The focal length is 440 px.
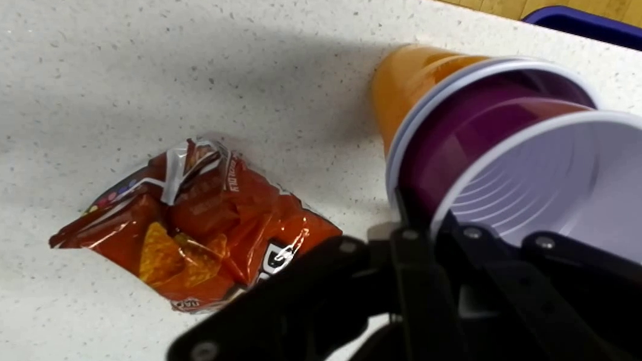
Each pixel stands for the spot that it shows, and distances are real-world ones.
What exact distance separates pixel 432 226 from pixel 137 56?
205 mm

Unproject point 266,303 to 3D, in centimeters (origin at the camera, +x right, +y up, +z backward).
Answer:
(-1.2, -2.8, -10.0)

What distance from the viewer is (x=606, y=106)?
1.013 feet

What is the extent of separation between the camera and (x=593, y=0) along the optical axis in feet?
3.484

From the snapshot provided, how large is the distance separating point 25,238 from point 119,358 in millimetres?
129

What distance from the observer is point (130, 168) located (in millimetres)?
293

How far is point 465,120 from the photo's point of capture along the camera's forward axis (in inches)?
5.93

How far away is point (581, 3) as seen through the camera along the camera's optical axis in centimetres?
105.9

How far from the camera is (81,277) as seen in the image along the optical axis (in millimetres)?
330

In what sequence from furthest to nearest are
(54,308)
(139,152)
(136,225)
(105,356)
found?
(105,356) → (54,308) → (139,152) → (136,225)

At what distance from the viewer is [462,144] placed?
0.143 meters

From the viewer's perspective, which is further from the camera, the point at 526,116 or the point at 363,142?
the point at 363,142

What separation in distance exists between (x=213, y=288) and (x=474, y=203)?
5.82 inches

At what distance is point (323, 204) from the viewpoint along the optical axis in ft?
1.055

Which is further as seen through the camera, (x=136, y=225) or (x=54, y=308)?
(x=54, y=308)

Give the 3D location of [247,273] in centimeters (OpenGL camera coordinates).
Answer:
(-4.2, -5.3, -25.6)

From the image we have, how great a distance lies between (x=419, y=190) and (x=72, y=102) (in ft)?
0.725

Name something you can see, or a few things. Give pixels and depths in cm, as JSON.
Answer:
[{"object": "open red chip bag", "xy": [236, 222], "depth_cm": 24.5}, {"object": "purple cup", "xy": [471, 152], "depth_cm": 13.6}]
